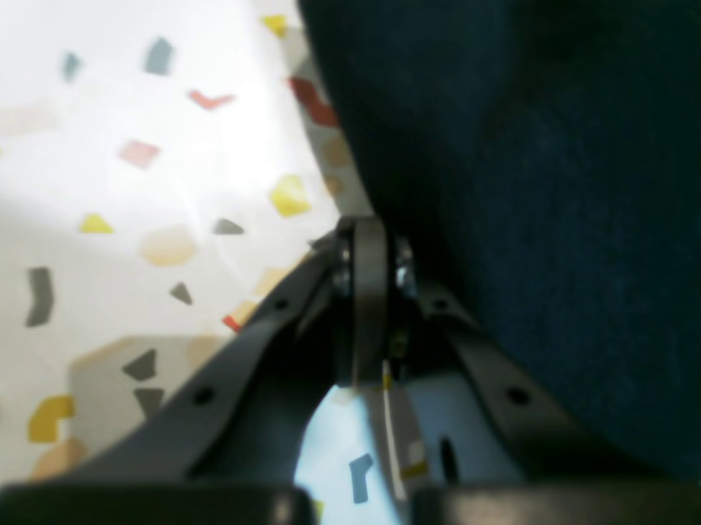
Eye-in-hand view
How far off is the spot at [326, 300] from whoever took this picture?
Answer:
Roughly 0.092 m from the viewpoint.
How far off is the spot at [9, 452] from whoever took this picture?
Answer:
Roughly 0.106 m from the viewpoint.
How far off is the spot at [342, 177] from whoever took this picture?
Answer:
Roughly 0.123 m from the viewpoint.
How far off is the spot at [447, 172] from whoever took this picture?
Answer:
Roughly 0.113 m from the viewpoint.
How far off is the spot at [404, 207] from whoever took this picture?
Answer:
Roughly 0.113 m from the viewpoint.
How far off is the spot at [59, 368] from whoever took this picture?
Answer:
Roughly 0.109 m from the viewpoint.
